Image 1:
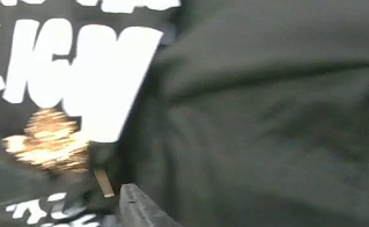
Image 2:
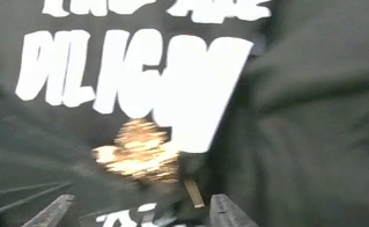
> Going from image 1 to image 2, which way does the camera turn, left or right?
Left
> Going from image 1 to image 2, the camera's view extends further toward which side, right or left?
Left
